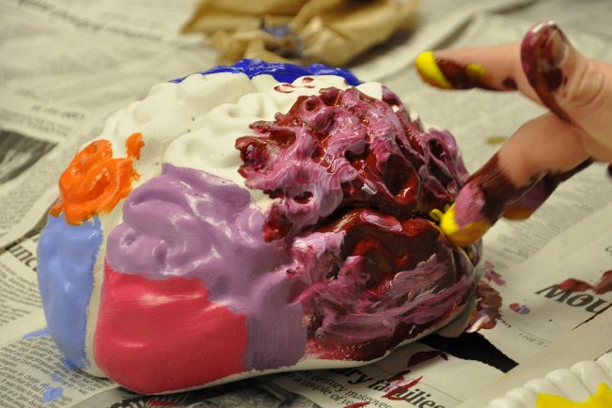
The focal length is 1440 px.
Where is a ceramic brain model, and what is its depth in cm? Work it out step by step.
Location: (253, 229)
Opposite edges: (39, 274), (463, 180)
Apparent size = sqrt((463 - 39)^2 + (274 - 180)^2) = 434 px
Actual size: about 16.5 cm
Distance from the camera = focal length * actual size / apparent size = 1440 * 16.5 / 434 = 54.7 cm
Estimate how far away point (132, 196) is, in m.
0.54
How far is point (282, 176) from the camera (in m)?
0.54
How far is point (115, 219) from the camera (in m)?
0.55
